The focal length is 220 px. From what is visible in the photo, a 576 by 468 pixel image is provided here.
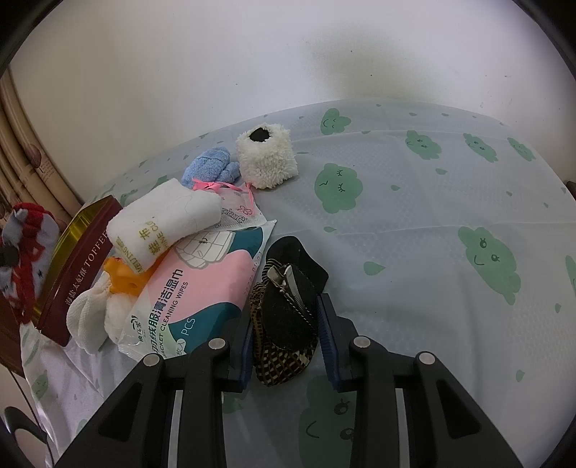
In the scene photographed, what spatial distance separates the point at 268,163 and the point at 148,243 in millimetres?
129

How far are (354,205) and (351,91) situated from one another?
25.6cm

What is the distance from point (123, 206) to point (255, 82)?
326 mm

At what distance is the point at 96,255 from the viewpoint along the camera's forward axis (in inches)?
8.92

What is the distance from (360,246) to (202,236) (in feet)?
0.37

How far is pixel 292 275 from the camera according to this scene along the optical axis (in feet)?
0.35

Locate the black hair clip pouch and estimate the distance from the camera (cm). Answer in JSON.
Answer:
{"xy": [288, 306], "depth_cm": 10.0}

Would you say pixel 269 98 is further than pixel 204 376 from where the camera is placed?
Yes

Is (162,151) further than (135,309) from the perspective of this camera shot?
Yes

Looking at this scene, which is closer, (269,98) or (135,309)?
(135,309)

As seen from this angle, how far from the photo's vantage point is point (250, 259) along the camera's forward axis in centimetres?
14.8

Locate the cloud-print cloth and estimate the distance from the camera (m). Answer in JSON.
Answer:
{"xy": [431, 201], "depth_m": 0.154}

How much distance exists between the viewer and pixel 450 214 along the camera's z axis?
5.54 inches

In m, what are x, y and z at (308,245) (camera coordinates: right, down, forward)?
(0.016, 0.000, 0.159)

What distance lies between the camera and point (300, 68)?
0.917ft

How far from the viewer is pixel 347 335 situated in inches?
3.30

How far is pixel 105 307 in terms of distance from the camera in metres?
0.13

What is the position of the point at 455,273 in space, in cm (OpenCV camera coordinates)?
(10.8, 1.8, 11.2)

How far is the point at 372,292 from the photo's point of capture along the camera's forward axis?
0.403 ft
